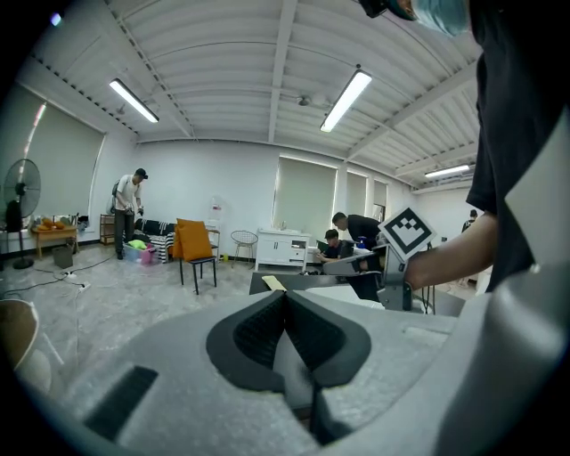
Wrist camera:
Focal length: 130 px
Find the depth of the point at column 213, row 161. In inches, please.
109.2
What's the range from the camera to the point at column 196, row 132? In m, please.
2.484
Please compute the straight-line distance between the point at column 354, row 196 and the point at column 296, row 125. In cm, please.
236.7
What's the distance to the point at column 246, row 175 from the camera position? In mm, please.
2923
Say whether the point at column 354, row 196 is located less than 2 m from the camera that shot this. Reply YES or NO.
NO
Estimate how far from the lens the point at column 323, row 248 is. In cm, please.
269.3
